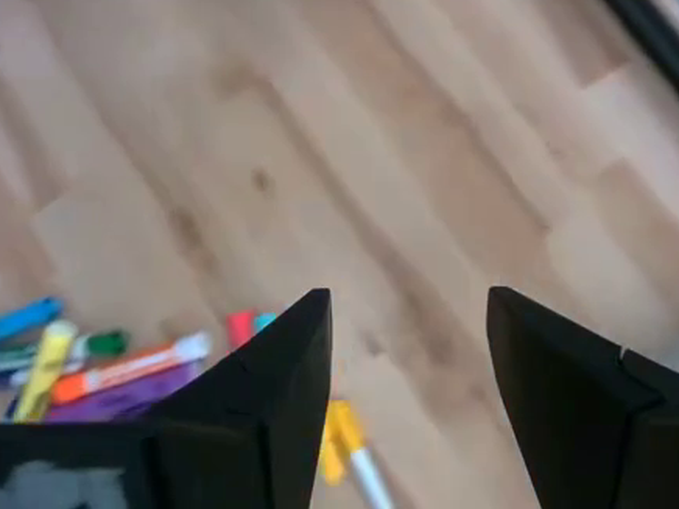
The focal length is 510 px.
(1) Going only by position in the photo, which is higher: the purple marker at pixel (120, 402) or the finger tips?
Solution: The finger tips.
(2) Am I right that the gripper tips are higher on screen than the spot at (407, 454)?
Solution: Yes.
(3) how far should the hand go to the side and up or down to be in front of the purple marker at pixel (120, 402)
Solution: Left: 19.2 centimetres; down: 18.9 centimetres.
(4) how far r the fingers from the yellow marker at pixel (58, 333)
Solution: 33.6 centimetres.
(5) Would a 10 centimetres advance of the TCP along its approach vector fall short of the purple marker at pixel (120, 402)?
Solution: Yes.
